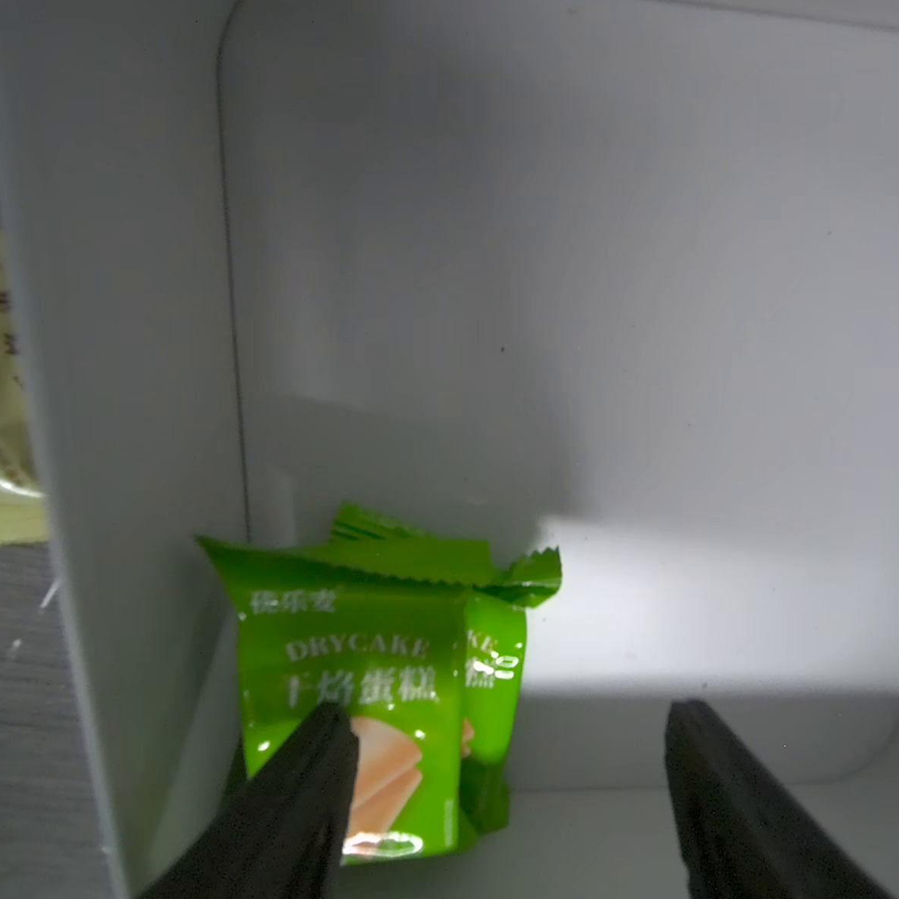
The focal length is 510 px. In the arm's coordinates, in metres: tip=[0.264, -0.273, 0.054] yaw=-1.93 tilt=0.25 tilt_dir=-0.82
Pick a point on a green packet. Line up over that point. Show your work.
Green packet: pixel (524, 585)
Spot straight below the gripper: (486, 694)
Gap right in the picture: about 0.008 m
Gap up in the picture: about 0.020 m
Picture right, in the arm's axes = (cos(yaw), sin(yaw)) = (cos(-1.93), sin(-1.93)) = (-0.352, -0.936)
Picture up, in the arm's axes = (-sin(yaw), cos(yaw)) = (0.936, -0.352)
Move = gap right * picture right + gap up * picture up = 0.008 * (-0.352, -0.936) + 0.020 * (0.936, -0.352) = (0.016, -0.015) m
Goal = tip + move = (0.264, -0.273) + (0.016, -0.015) = (0.280, -0.288) m
Distance to move = sqrt(0.016^2 + (-0.015)^2) = 0.022 m
Lined up already (within 0.02 m)? 0.022 >= 0.02, so no
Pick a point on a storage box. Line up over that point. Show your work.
Storage box: pixel (668, 289)
Spot straight below the gripper: (486, 694)
Gap right in the picture: about 0.043 m
Gap up in the picture: about 0.076 m
Picture right, in the arm's axes = (cos(yaw), sin(yaw)) = (cos(-1.93), sin(-1.93)) = (-0.352, -0.936)
Picture up, in the arm's axes = (-sin(yaw), cos(yaw)) = (0.936, -0.352)
Move = gap right * picture right + gap up * picture up = 0.043 * (-0.352, -0.936) + 0.076 * (0.936, -0.352) = (0.056, -0.067) m
Goal = tip + move = (0.264, -0.273) + (0.056, -0.067) = (0.320, -0.340) m
Distance to move = sqrt(0.056^2 + (-0.067)^2) = 0.087 m
Lined up already (within 0.02 m)? 0.087 >= 0.02, so no
